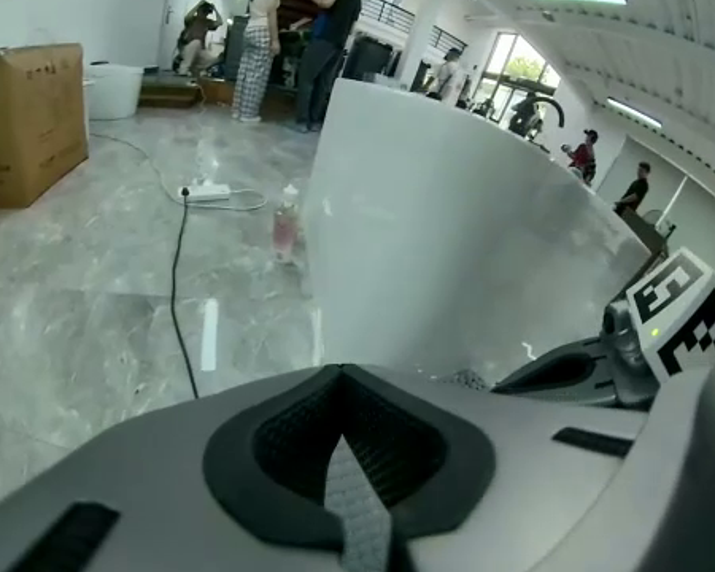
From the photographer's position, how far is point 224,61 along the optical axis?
192.8 centimetres

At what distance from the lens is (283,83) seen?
2.142 meters

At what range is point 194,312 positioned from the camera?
0.533m

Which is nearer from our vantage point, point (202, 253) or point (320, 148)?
point (202, 253)

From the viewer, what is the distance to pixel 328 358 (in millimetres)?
563

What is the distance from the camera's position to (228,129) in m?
1.530

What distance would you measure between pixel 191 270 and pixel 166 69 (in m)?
4.100

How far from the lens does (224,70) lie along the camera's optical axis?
200.3cm

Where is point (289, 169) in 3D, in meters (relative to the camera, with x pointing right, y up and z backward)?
(-0.409, 0.713, -1.311)

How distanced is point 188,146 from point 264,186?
69.9 cm

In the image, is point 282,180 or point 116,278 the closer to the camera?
point 116,278

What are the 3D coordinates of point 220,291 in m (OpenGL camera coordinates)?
(-0.378, -0.023, -0.602)

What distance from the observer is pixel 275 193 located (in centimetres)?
105.7

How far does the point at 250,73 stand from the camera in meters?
1.484

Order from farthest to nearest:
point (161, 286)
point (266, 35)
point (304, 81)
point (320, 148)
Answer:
point (304, 81) > point (266, 35) > point (320, 148) > point (161, 286)

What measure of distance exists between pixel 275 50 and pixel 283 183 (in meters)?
1.541

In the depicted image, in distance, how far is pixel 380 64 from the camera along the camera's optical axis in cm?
242.5

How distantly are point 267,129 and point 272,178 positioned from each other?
1142 millimetres

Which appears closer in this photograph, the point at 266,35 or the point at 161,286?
the point at 161,286

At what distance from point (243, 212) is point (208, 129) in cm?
128.8

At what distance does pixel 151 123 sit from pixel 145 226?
1.544 metres

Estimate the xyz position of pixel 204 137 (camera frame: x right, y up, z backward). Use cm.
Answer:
(-108.1, 103.4, -128.5)

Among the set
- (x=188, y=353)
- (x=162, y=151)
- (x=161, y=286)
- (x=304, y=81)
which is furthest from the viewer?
(x=304, y=81)
